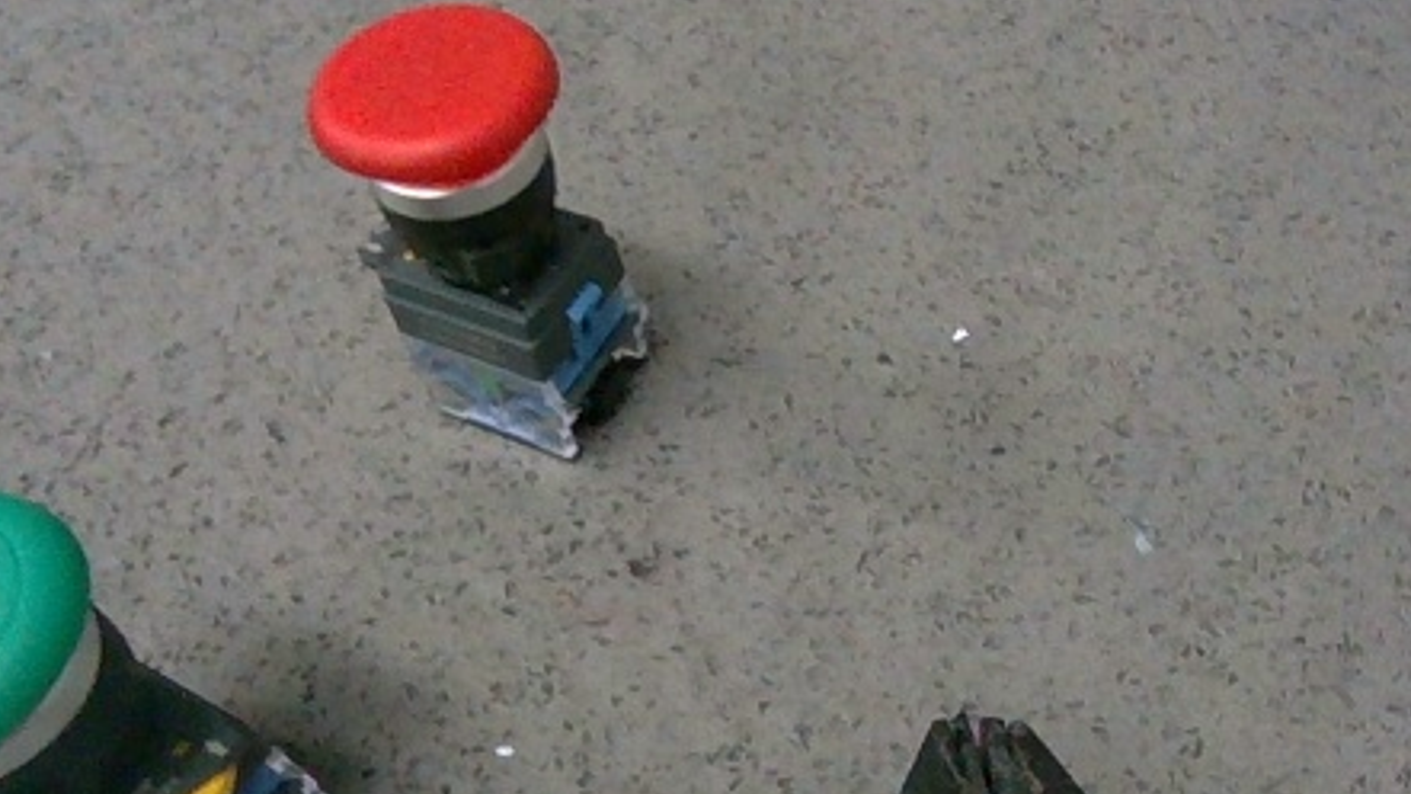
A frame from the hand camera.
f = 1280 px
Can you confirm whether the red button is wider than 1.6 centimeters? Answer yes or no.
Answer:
Yes.
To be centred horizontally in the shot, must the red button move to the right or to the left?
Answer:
Right.
